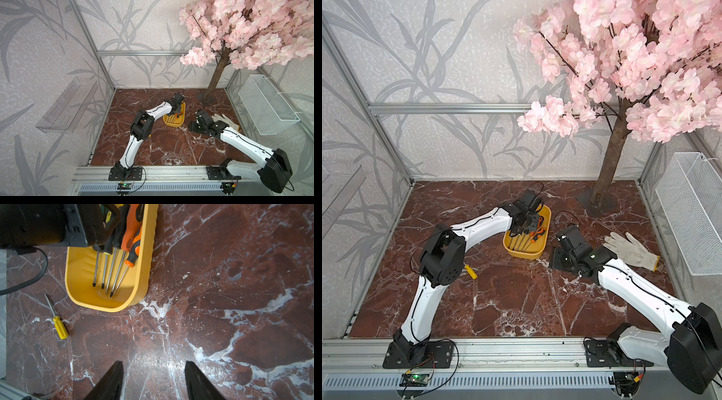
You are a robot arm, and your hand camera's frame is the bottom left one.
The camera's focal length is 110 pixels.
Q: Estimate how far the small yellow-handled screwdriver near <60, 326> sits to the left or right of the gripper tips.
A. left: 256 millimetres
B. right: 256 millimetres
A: A. left: 256 millimetres
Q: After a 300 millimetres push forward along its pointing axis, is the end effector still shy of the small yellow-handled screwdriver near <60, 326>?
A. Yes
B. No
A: B. No
